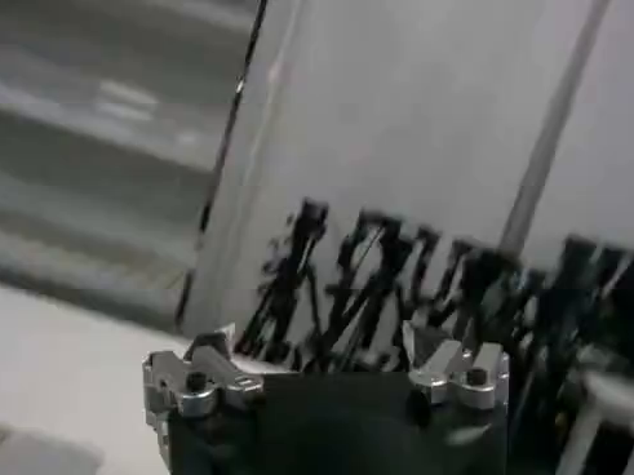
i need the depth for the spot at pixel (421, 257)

About 1.39 m

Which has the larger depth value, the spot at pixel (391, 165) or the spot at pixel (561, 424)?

The spot at pixel (391, 165)

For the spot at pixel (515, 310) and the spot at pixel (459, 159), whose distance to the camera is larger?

The spot at pixel (459, 159)

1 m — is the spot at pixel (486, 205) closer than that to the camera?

No

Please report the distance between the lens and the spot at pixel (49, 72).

About 1.35 m

